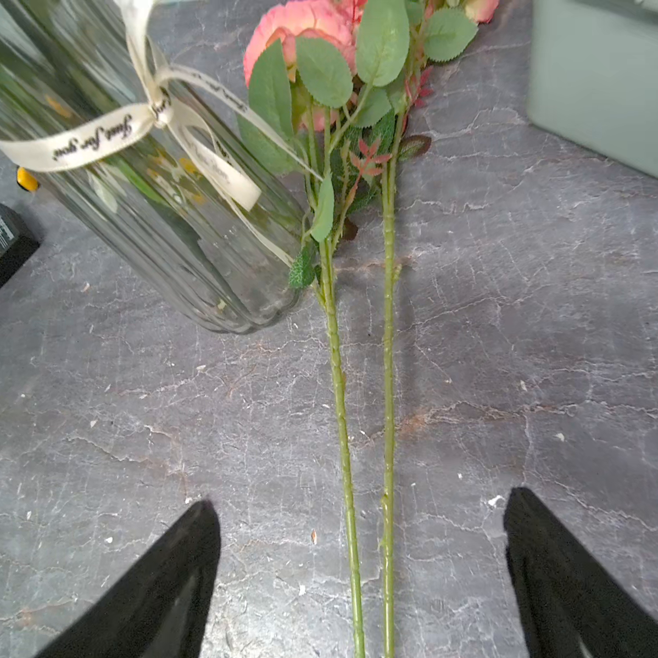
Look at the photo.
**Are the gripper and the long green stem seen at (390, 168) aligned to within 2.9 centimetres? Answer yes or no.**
No

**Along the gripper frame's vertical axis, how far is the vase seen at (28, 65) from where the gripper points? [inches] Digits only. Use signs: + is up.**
4.0

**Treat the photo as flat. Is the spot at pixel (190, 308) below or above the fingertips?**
Above

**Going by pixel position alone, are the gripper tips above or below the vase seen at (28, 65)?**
Below

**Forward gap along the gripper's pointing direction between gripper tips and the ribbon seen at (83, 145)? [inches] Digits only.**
3.1

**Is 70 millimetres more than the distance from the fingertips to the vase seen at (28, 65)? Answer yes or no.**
No

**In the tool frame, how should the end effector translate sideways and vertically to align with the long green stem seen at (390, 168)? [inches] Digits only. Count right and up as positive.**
(0.9, 2.4)

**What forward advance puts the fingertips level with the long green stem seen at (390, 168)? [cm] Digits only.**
21.8

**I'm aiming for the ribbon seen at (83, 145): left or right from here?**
left

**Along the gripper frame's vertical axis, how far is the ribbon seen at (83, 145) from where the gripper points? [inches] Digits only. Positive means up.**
3.2

